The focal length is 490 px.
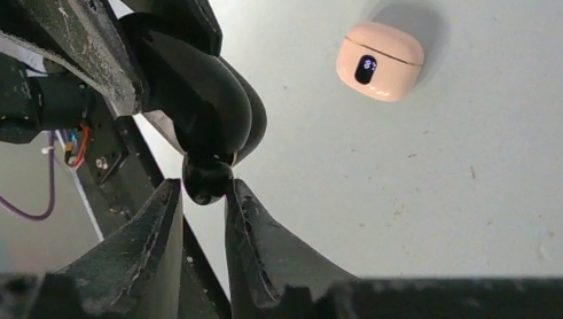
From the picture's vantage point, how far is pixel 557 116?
0.29 meters

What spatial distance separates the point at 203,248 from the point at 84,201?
0.684ft

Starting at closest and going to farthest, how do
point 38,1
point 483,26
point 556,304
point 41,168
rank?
point 556,304 → point 38,1 → point 483,26 → point 41,168

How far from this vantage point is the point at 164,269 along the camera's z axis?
83 mm

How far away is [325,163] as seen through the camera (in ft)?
1.23

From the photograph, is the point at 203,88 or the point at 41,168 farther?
the point at 41,168

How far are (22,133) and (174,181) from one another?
1.375 ft

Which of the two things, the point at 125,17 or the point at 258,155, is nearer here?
the point at 125,17

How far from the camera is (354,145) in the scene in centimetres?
35.9

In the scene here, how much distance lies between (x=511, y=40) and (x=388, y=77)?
6.8 cm

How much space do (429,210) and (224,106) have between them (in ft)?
0.77

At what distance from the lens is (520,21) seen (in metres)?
0.29

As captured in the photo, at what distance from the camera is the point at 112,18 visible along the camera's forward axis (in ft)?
0.39

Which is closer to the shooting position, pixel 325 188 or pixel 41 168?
pixel 325 188

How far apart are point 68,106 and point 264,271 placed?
0.51m

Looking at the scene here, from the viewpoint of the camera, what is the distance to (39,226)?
67.2 centimetres

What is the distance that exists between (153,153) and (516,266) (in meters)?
0.33

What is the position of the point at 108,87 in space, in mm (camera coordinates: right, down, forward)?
(-47, -20, 129)

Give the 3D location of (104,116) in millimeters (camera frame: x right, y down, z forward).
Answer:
(-199, -48, 532)

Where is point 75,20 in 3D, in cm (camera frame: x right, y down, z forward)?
(-5.2, -3.5, 11.7)

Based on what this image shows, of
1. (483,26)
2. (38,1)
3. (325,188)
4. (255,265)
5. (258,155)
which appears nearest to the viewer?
(255,265)

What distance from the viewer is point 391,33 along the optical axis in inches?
12.38

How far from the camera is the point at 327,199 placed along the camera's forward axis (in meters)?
0.38
